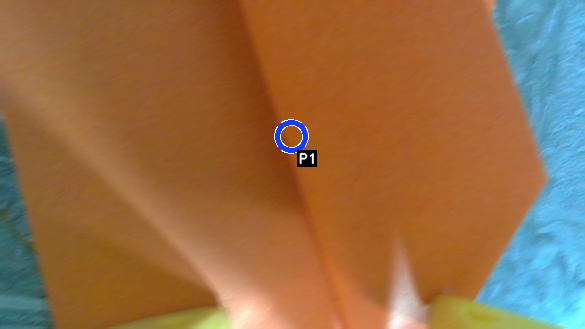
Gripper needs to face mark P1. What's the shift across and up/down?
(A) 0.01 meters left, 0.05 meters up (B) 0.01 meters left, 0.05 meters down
A
